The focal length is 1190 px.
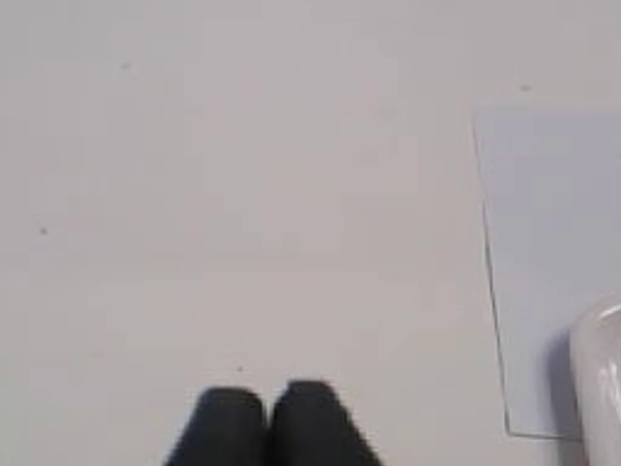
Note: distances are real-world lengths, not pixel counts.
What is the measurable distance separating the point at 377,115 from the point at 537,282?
0.133 metres

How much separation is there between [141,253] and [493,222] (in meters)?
0.139

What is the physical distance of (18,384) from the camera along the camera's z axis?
15.52 inches

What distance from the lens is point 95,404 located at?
38.7 cm

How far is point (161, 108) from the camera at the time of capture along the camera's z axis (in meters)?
0.544

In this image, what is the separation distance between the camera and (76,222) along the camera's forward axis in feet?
1.541

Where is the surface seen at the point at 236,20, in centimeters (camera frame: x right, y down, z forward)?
(-3.9, -11.1, 62.1)

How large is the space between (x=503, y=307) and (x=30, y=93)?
252mm

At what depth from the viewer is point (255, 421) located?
0.107 m

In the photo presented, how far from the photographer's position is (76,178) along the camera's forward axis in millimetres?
496

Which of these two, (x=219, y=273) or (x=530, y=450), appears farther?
(x=219, y=273)

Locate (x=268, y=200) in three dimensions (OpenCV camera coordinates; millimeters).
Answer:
(-17, -13, 484)

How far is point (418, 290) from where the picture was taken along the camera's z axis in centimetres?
43.8

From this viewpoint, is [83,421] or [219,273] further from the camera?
[219,273]

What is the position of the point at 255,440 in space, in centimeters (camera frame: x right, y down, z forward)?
(-0.5, 1.8, 10.3)

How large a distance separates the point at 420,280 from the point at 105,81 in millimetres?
205

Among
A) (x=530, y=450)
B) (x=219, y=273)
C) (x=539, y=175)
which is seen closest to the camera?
(x=530, y=450)

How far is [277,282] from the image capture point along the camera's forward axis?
44.0 cm

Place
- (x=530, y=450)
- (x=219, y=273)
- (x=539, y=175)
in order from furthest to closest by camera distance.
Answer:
1. (x=539, y=175)
2. (x=219, y=273)
3. (x=530, y=450)

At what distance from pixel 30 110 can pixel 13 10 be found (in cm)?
11.1

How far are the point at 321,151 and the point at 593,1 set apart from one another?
21.6cm

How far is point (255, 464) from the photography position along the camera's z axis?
9.8 cm
